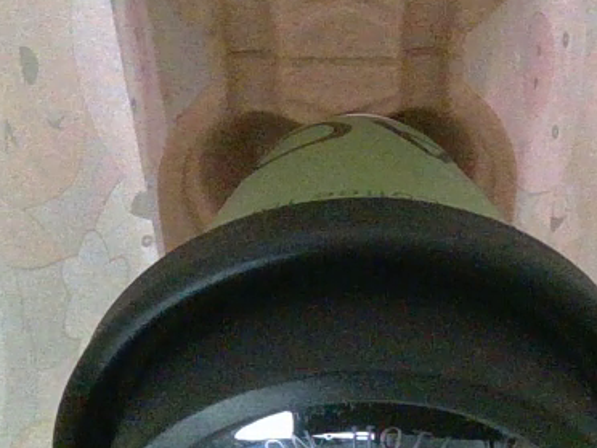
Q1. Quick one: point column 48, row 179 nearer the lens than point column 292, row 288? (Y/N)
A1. N

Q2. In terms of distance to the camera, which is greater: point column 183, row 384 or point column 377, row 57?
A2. Point column 377, row 57

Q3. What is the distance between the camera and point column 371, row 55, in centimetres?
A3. 18.5 cm

